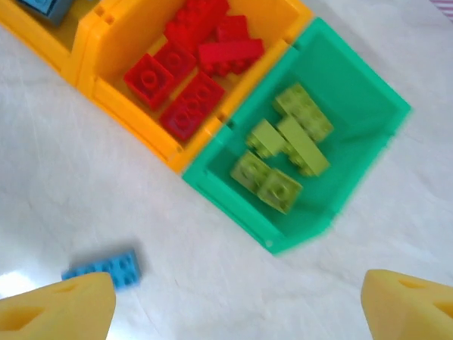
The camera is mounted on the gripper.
Prompt: Suppose the robot spins its wrist half a turn around the camera's viewing axis. Would the lime legos at (285,147) then appear left or right of the red legos at (197,98)?
Response: Left

Prompt: An arrow drawn on the photo from the red legos at (197,98) to the lime legos at (285,147) points which way horizontally, left or right?
Response: Right

